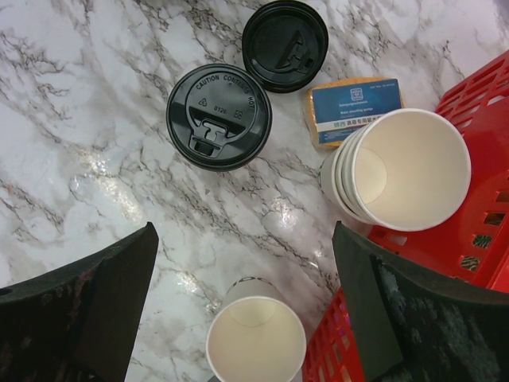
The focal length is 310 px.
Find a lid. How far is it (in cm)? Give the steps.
Location: (285, 37)
Edge pixels: (254, 15), (316, 74)
Size in the image = √((316 − 254)² + (74 − 15)²) = 86 px
Actual size ≈ 9.3 cm
Depth = focal length × actual size ÷ size in the image = 310 × 9.3 ÷ 86 = 33.5 cm
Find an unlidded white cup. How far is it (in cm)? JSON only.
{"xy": [257, 336], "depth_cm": 35.6}
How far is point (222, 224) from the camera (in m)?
0.377
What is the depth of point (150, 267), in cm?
14.2
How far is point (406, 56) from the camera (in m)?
0.383
